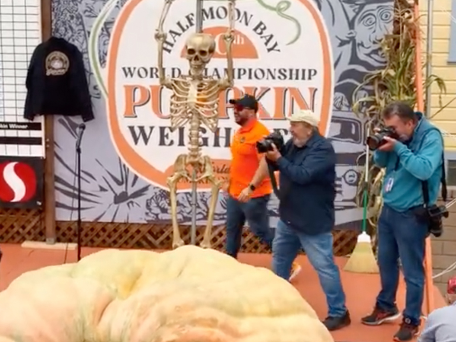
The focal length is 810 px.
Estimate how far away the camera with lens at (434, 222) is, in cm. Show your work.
Edges: (436, 204), (436, 237)
True span ≈ 23.4 cm
Apparent span = 237 - 204 = 33 px
Distance from the camera = focal length * true span / apparent span = 810 * 23.4 / 33 = 574.4 cm
